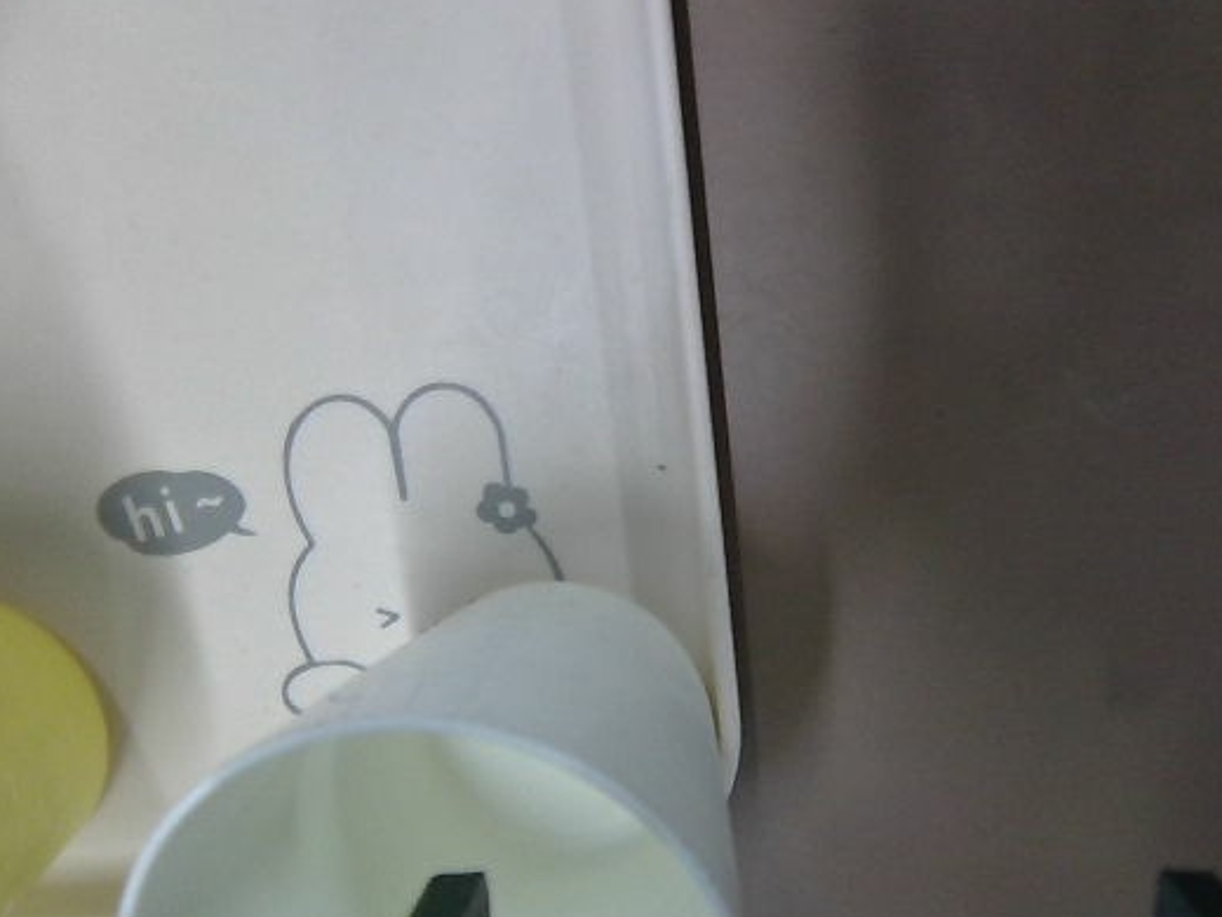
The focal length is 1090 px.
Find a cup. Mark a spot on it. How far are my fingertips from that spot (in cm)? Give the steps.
Where the fingertips would meet: at (833, 894), depth ≈ 16.0 cm
Cup: at (532, 746), depth ≈ 12.4 cm
Forward = object depth - fingertip depth = 12.4 - 16.0 = -3.6 cm
Right of the fingertips ≈ -3.7 cm
Down from the fingertips ≈ -3.0 cm
Total distance = sqrt(forward^2 + right^2 + down^2) = sqrt((-3.6)^2 + (-3.7)^2 + (-3.0)^2) = 6.0 cm
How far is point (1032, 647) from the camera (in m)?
0.208
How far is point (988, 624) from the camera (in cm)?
20.7
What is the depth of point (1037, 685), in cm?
21.0
